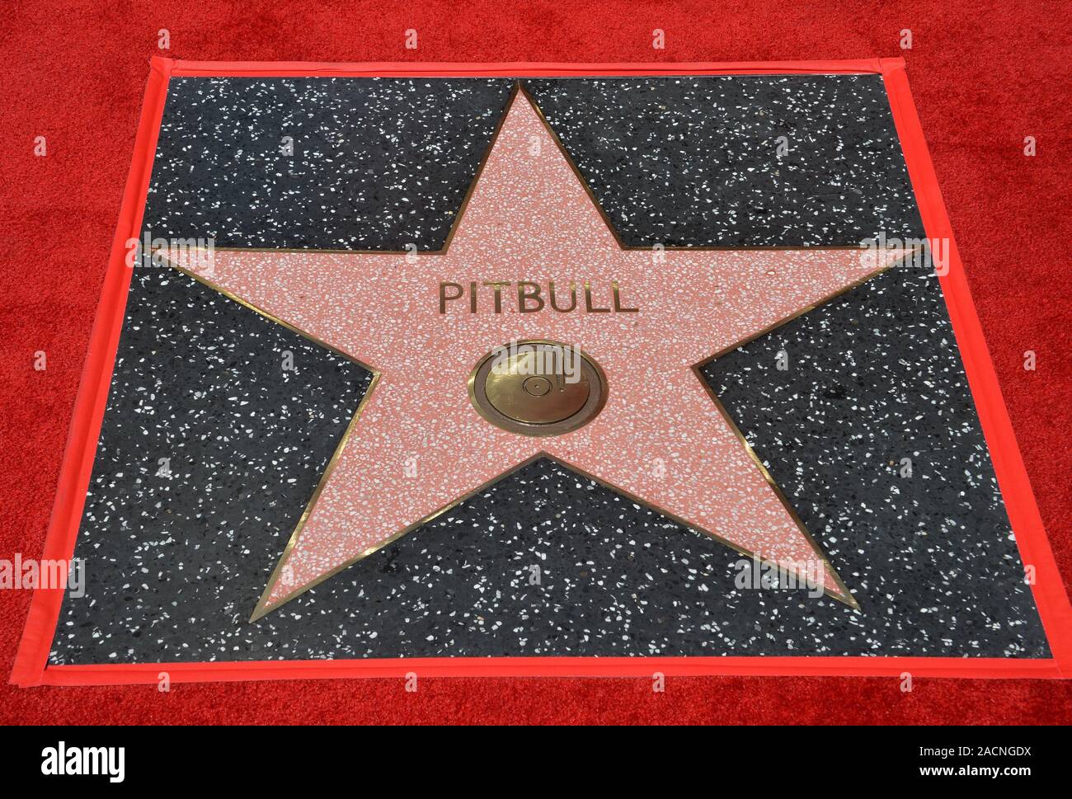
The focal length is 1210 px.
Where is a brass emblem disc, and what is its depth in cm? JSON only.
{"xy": [537, 387], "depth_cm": 130.5}
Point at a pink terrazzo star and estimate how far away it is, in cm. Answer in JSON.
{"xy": [443, 350], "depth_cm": 133.4}
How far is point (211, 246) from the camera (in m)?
1.426
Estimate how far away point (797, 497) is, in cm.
124.6
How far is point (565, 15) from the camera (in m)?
1.752
